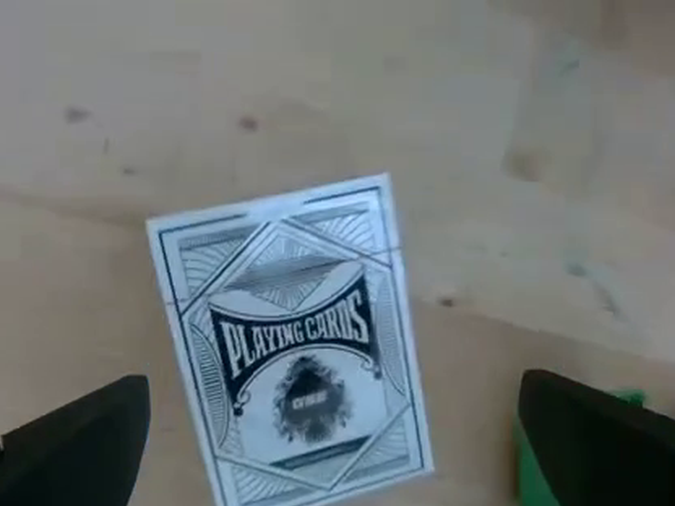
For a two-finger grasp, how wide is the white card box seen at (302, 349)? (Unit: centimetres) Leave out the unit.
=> 6.5
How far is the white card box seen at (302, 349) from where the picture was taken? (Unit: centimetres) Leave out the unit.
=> 14.5
